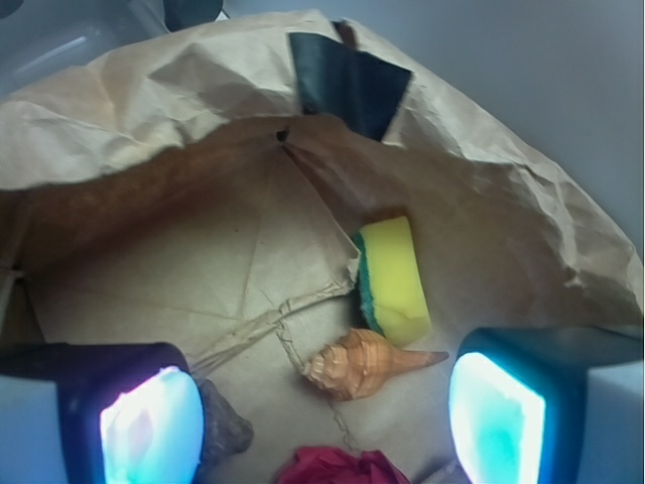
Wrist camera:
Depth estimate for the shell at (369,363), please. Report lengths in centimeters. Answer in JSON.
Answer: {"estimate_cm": 14.0}
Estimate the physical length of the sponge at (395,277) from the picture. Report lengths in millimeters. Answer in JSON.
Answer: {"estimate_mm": 64}
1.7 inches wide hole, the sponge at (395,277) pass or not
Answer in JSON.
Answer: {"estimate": true}
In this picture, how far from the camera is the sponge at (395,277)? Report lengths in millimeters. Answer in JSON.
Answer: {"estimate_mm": 157}
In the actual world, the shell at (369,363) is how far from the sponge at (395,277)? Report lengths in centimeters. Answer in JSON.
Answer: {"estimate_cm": 4.2}
